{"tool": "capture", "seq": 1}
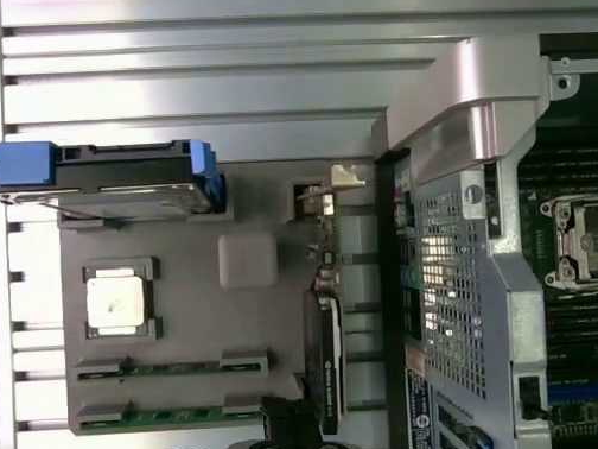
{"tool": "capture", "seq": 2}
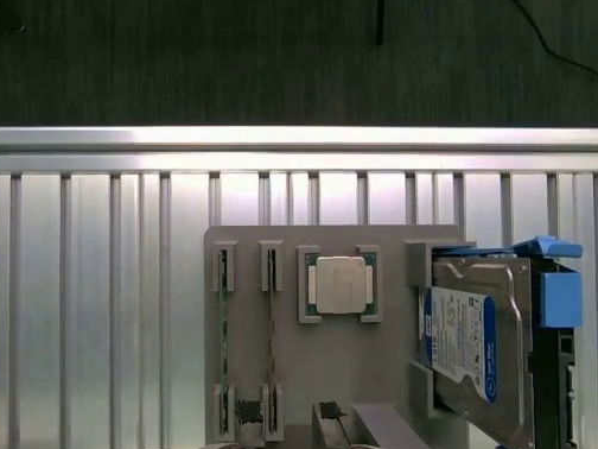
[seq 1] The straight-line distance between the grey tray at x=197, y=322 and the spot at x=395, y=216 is 17 centimetres.
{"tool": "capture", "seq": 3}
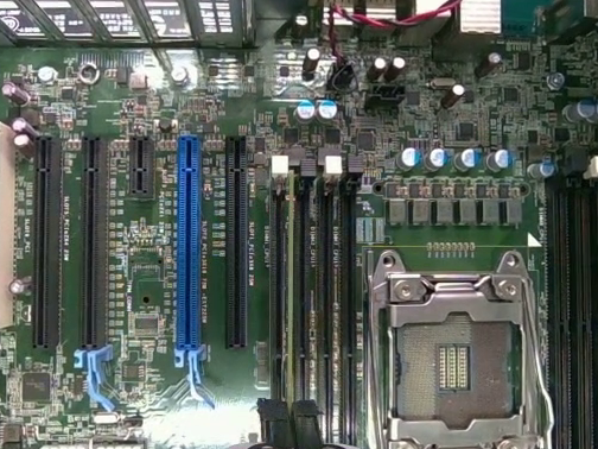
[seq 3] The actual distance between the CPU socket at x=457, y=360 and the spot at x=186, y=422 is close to 12 centimetres.
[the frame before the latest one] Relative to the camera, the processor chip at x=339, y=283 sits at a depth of 36 centimetres.
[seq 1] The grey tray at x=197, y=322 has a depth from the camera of 36 centimetres.
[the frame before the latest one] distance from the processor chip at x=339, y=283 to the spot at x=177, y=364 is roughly 14 centimetres
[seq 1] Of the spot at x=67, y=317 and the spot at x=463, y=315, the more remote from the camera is the spot at x=67, y=317.
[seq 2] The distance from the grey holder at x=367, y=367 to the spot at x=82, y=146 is 29 centimetres.
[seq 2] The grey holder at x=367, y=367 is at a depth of 37 centimetres.
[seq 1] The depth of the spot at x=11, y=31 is 37 centimetres.
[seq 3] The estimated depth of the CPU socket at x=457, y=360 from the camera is 21 centimetres.
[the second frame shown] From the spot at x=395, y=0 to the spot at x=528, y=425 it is 129 centimetres.
